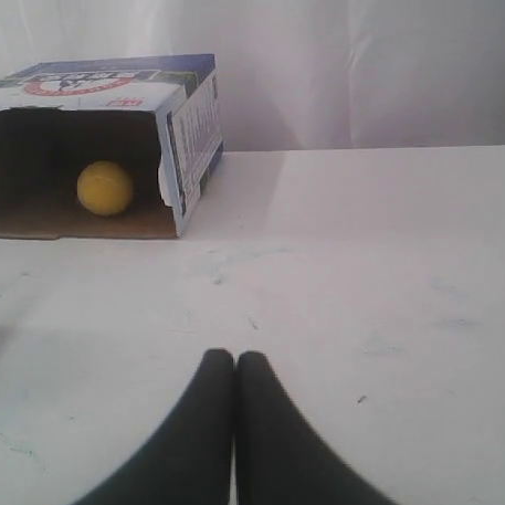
If someone looks at a mirrored copy of this photo, which side, right or left, should they search for the box at (x=17, y=140)? right
Say the ball is blown rightward. Does it drift toward the middle or the edge of the image? the middle
